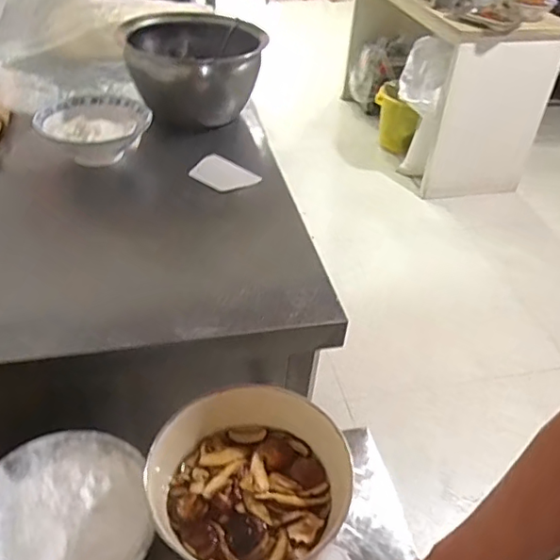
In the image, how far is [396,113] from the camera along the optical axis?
8.936 feet

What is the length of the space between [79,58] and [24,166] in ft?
1.217

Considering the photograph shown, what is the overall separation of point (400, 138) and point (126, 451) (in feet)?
8.340

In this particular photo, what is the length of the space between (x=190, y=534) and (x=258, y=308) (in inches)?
11.20

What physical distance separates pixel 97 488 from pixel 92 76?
0.931 m

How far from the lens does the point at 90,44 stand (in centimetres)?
124.5

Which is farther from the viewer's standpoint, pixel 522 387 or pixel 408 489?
pixel 522 387

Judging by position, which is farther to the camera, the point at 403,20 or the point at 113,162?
the point at 403,20

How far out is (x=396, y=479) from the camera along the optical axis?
1.475 meters

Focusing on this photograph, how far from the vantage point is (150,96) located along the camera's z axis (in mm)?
1057

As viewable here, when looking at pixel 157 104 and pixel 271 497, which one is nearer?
pixel 271 497

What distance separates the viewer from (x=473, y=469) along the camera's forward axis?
1505 mm

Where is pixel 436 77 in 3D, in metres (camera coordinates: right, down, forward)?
(0.614, -0.792, 2.203)

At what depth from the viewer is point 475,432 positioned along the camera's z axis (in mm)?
1563

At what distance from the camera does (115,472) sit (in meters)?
0.583

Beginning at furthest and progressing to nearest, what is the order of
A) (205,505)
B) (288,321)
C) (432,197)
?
(432,197) → (288,321) → (205,505)

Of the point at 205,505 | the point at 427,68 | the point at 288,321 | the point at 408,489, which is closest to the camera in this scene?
the point at 205,505

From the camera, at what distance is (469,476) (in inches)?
58.88

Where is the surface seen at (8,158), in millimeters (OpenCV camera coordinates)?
(-477, -213, 991)

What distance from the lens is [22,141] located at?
0.977 metres

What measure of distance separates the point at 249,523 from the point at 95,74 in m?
1.019

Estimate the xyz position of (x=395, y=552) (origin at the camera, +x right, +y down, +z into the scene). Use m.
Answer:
(0.118, 0.279, 0.575)

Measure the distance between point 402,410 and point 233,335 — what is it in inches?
42.32
